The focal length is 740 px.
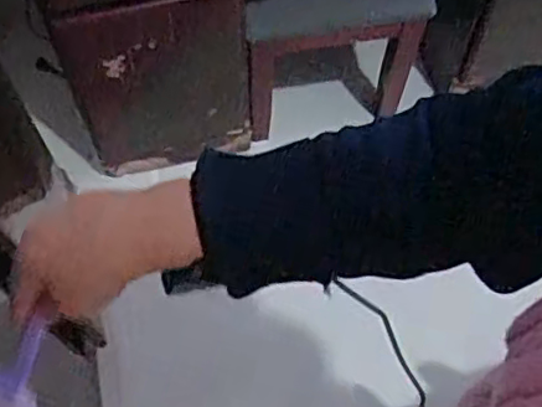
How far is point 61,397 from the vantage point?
4.471ft

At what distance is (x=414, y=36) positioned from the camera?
1535 millimetres

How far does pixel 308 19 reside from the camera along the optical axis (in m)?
1.380

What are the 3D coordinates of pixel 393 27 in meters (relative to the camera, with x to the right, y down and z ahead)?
(0.247, -0.355, 1.471)

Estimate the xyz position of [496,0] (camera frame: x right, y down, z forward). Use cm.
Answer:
(45.3, -40.9, 146.5)

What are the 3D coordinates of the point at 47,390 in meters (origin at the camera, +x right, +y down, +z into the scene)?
(-0.395, 0.324, 1.351)

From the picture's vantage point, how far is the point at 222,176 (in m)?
0.470

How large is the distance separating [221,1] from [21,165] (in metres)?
0.522

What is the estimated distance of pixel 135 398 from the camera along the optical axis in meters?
1.420

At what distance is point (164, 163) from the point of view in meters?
1.686

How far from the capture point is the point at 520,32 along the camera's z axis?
161.9cm

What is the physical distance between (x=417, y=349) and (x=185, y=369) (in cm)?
45.5

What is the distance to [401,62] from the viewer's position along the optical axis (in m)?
1.631

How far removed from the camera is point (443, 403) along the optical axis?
154.3 centimetres
